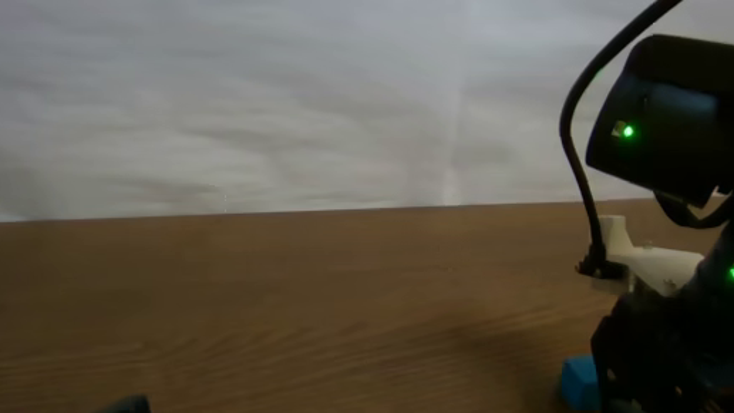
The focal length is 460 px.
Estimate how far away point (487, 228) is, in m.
0.629
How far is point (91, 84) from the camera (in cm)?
52.0
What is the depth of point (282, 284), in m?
0.481
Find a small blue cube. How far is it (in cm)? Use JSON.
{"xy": [581, 376], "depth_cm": 33.9}
